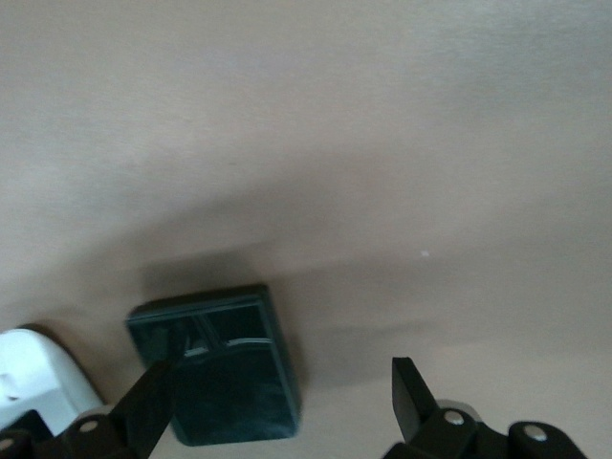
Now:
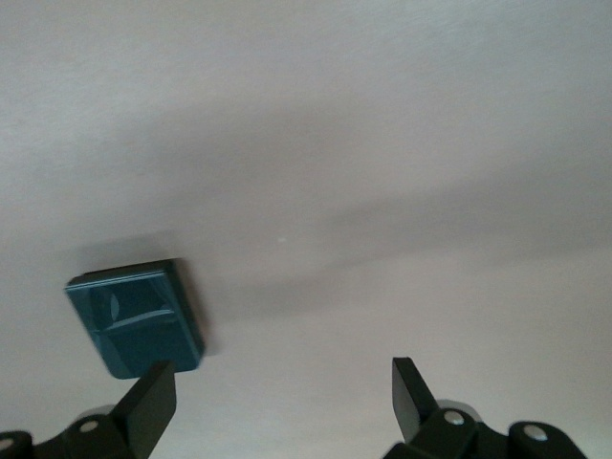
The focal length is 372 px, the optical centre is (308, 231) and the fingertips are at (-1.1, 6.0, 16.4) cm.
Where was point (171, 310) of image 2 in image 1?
[265, 339]
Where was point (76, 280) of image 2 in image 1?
[138, 310]
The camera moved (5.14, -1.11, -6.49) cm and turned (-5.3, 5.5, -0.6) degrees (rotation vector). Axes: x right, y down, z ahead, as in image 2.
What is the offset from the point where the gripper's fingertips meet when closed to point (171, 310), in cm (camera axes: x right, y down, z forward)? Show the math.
Match in image 1: (265, 339)
Lens distortion: small
Corrected for the turn = (265, 339) rotated by (5.3, -5.5, 0.6) degrees = (229, 303)
Parallax in x = 229 - 171 = 58 px
Pixels from centre = 229 - 308 = -79 px
Depth = (focal length × move right - pixels from centre × move ahead) / parallax = (372 × 5.14 - (-79) × (-6.49)) / 58 = (1912.08 - 512.71) / 58 = 1399.37 / 58 = 24.1 cm
Right of the camera = (x - centre x) × depth / focal length = (171 - 308) × 24.1 / 372 = -8.9 cm
Down from the camera = (y - centre y) × depth / focal length = (310 - 231) × 24.1 / 372 = 5.1 cm
From the fingertips = (right, down, depth) - fingertips = (-8.9, 5.1, 24.1) - (-1.1, 6.0, 16.4) = (-7.8, -0.9, 7.7) cm
Is that point where the fingertips would close? no
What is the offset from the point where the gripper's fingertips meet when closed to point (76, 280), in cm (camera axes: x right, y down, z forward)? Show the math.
Match in image 1: (138, 310)
Lens distortion: small, but the point shifts too little to triangulate reliably
Depth ≈ 24.3 cm
Right of the camera ≈ -15.4 cm
Down from the camera ≈ 3.3 cm
From the fingertips = (right, down, depth) - fingertips = (-15.4, 3.3, 24.3) - (-1.1, 6.0, 16.4) = (-14.3, -2.7, 7.9) cm
Is that point where the fingertips would close? no
